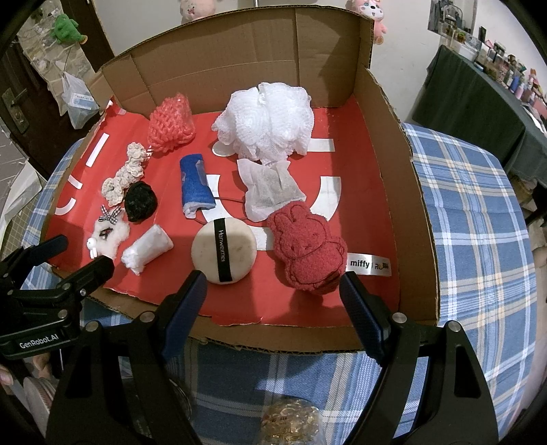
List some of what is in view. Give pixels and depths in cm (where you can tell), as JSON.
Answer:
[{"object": "box", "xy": [386, 177], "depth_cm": 14.2}, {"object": "mesh ball", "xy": [171, 125]}, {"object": "table", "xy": [479, 212]}]

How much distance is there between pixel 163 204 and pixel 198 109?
0.154m

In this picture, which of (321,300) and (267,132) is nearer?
(321,300)

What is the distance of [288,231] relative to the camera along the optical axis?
14.1 cm

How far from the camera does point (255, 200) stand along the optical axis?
17.2cm

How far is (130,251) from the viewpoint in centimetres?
15.1

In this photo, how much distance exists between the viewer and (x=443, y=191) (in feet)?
0.571

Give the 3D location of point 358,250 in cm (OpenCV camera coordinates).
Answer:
(6.8, 2.5, 15.4)

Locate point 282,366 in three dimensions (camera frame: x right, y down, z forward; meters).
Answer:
(0.008, 0.105, 0.123)

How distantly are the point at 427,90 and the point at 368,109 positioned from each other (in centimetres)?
112.2

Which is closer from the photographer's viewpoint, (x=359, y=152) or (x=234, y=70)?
(x=359, y=152)

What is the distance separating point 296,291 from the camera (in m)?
0.147

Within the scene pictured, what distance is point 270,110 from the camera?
16.3 cm

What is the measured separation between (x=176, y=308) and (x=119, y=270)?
0.143 m

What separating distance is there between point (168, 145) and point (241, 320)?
205 millimetres

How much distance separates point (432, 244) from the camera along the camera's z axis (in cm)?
8.2

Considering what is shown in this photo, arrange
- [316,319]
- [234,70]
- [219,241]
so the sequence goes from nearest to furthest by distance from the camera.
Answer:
1. [316,319]
2. [219,241]
3. [234,70]

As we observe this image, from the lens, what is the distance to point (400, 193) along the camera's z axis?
120 mm
